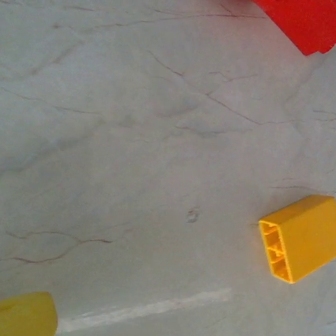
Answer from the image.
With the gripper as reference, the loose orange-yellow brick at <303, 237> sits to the right.
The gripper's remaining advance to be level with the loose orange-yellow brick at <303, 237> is 0.056 meters.
